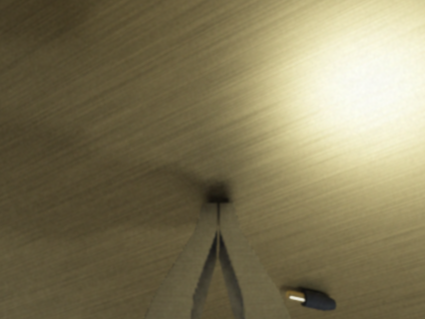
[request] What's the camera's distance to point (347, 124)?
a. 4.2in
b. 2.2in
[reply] a. 4.2in
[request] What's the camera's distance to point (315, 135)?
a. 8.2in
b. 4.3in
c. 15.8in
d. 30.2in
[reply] b. 4.3in
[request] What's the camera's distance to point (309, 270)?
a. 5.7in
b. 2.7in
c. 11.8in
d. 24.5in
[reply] a. 5.7in
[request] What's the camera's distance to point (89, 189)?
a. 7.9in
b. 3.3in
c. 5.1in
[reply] c. 5.1in
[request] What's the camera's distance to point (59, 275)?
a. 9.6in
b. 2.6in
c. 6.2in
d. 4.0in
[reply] c. 6.2in
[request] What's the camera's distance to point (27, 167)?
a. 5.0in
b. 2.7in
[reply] a. 5.0in
